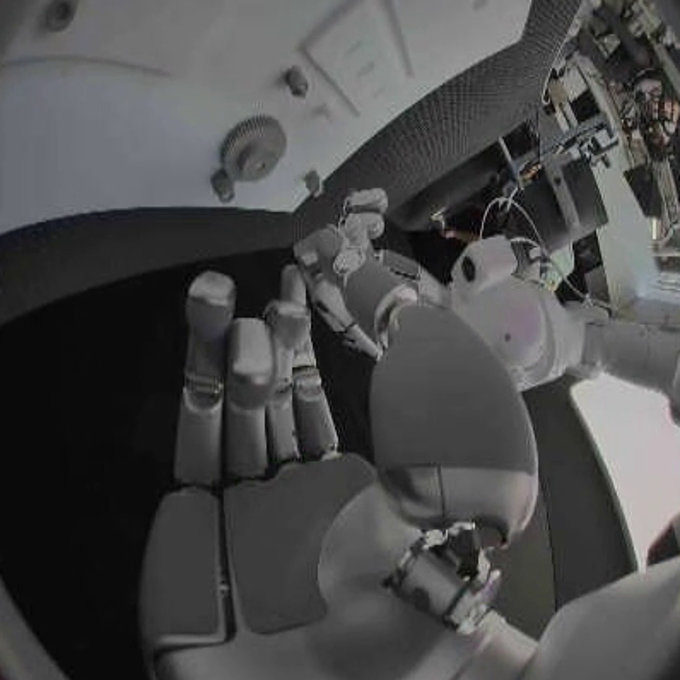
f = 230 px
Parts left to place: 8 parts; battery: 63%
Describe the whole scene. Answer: A grey robot hand with jointed fingers reaches toward a pale surface holding a ribbed gear and a few small parts. A second robotic hand and arm are visible beside it. Cluttered equipment and cables fill the background at the upper right.
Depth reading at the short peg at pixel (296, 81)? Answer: approx. 12.1 centimetres
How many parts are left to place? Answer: 8 parts
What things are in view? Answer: Robot hands, a gear, small parts, a pale surface, cables, background equipment
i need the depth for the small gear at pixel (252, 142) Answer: approx. 15.1 centimetres
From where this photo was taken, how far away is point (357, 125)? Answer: approx. 22.0 centimetres
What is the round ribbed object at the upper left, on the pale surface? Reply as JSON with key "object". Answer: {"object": "gear"}
